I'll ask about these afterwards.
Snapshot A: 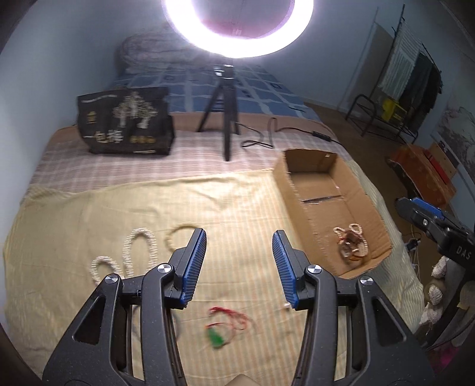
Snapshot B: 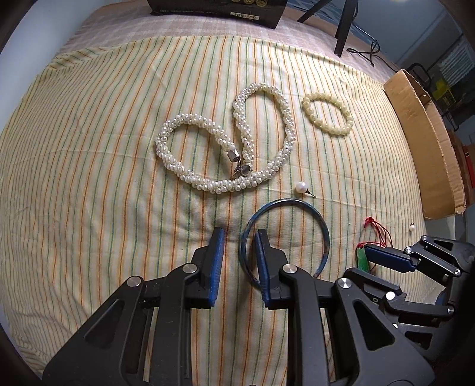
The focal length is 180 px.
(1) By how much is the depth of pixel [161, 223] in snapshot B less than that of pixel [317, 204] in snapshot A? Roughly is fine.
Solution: 9 inches.
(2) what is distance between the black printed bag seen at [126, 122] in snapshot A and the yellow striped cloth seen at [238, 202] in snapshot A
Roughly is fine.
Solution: 11 inches.
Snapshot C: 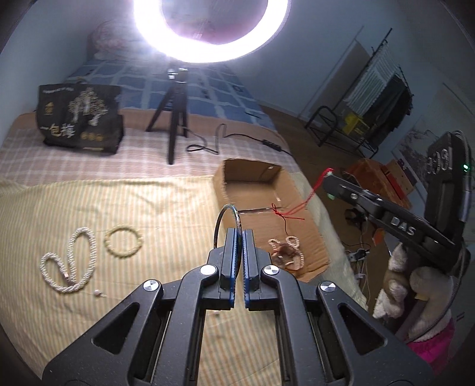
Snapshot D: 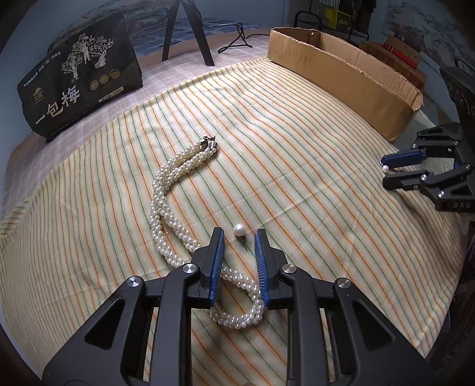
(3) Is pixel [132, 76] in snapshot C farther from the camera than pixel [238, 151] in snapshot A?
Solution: Yes.
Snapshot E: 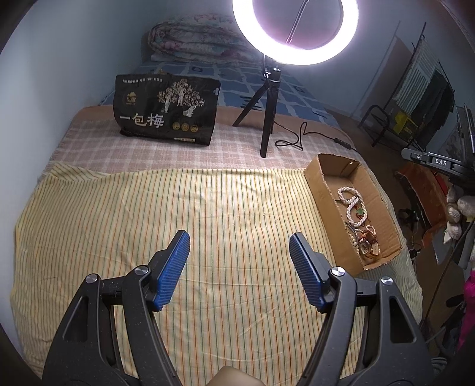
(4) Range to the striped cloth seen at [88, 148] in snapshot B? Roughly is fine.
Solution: 4 inches.
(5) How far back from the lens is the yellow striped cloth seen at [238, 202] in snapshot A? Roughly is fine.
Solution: 13 inches.
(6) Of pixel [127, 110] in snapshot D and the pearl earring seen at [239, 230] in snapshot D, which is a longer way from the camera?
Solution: Pixel [127, 110] in snapshot D.
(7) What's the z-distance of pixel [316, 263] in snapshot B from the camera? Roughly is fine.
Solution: 5 inches.
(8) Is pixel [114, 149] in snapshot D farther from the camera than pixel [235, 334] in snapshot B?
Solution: Yes.
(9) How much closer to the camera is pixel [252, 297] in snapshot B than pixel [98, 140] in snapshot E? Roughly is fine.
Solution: 9 inches.
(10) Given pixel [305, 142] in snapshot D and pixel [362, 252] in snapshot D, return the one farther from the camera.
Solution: Pixel [305, 142] in snapshot D.
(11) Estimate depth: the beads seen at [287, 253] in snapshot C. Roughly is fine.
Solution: 14 inches.
